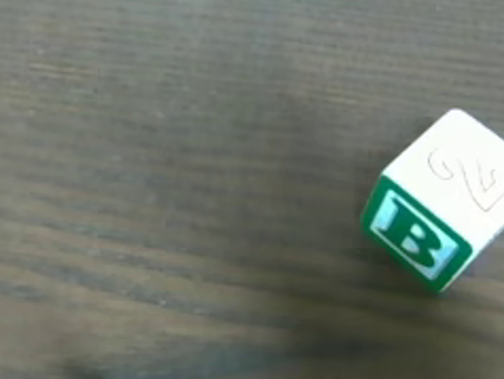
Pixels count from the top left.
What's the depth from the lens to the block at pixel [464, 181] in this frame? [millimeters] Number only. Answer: 172
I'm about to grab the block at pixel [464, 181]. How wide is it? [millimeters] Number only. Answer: 41
